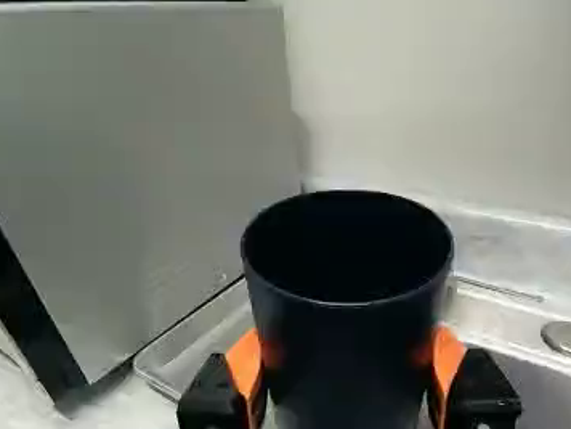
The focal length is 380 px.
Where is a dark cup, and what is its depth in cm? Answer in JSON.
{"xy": [345, 267], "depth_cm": 16.8}
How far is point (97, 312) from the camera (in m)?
0.336
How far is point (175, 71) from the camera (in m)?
0.343
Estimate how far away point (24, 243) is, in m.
0.275
